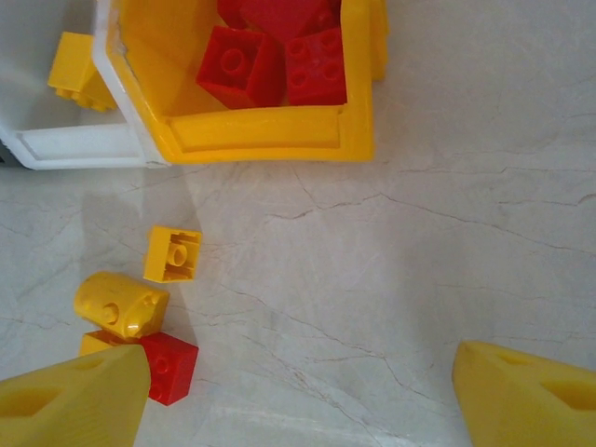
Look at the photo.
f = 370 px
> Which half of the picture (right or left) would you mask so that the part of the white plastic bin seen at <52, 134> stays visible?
Right.
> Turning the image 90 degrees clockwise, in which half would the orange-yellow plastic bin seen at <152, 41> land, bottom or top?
Top.
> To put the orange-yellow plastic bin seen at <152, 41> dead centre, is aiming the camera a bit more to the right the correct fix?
No.
